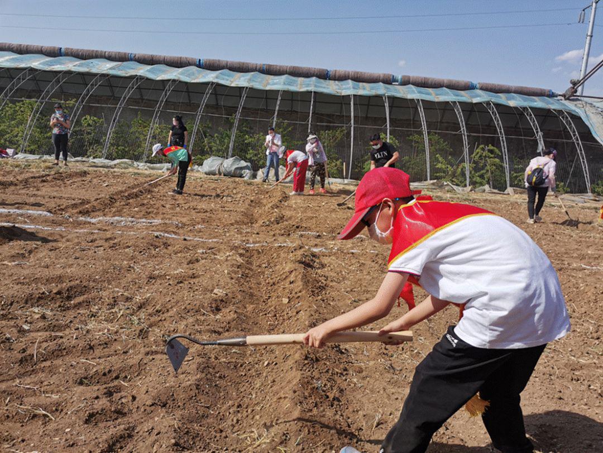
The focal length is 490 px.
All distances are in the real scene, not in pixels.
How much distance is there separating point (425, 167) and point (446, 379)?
1940 centimetres

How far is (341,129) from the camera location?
21031 millimetres

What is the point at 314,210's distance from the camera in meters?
10.1

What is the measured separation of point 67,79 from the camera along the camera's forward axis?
74.3 ft

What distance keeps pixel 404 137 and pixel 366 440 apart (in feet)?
69.0

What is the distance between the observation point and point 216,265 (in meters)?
5.47

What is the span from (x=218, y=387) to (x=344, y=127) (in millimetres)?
19386

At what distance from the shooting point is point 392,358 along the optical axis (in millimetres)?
3701

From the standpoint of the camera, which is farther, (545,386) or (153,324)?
(153,324)

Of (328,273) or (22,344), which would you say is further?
(328,273)

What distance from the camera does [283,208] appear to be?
33.1 feet

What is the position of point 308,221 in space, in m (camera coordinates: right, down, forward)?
(0.12, -0.09, 8.70)

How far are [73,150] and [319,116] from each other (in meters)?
10.8

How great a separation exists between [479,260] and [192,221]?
21.7 feet

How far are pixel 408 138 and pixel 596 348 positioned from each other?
17.8 m

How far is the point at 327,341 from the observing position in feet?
7.11

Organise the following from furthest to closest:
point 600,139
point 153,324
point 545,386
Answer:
1. point 600,139
2. point 153,324
3. point 545,386

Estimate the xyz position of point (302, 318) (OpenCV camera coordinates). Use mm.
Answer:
(7, 762, 4023)

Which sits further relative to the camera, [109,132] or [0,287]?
[109,132]

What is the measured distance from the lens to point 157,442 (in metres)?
2.57

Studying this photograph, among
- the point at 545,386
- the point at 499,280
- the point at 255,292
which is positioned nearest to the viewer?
the point at 499,280

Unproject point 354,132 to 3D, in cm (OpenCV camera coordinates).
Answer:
(243, -430, 2219)

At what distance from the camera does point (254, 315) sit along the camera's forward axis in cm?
436
